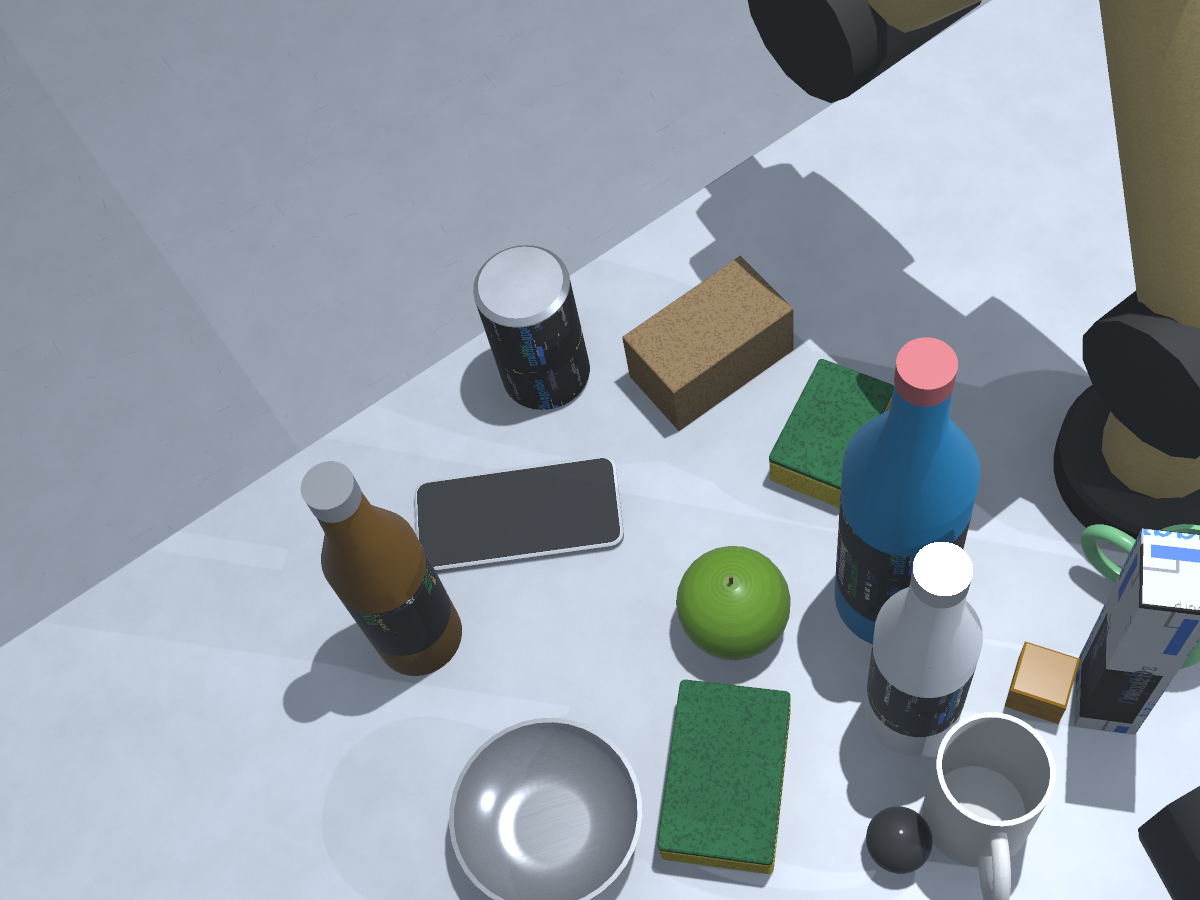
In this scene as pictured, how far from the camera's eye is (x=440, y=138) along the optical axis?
2314 millimetres

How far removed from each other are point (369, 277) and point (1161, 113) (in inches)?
62.93

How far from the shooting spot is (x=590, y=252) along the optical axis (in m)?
2.18

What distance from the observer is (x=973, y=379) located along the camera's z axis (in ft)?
3.51

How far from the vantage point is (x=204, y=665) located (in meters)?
1.04

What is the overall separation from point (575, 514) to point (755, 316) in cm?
18.8

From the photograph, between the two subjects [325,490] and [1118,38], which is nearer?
[1118,38]

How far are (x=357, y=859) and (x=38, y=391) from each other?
1.43m

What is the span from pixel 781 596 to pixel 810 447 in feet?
0.39

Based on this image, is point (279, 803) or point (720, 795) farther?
point (279, 803)

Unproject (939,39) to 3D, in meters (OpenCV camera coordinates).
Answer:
(0.277, -0.335, 1.220)

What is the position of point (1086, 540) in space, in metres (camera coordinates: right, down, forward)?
(0.310, 0.058, 0.954)

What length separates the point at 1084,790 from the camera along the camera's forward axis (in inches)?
36.54

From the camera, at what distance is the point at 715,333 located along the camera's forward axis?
104.7 cm

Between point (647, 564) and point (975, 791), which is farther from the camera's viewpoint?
point (647, 564)

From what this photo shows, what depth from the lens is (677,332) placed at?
105.1 centimetres

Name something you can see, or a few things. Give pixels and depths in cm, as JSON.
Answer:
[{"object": "box", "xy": [709, 342], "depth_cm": 104.4}, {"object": "sponge", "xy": [725, 776], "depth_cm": 92.6}]

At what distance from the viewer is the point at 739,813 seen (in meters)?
0.92
